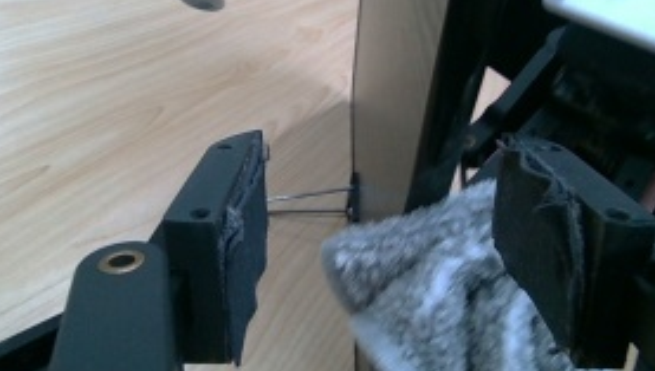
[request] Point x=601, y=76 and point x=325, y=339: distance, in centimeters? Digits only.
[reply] 21.9
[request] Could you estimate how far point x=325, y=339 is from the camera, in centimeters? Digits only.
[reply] 31.6
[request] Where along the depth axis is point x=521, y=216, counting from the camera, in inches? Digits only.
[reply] 3.7
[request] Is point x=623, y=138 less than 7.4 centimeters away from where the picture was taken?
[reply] No.
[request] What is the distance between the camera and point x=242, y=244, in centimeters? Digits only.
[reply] 8.7
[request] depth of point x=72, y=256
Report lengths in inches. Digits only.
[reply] 11.5
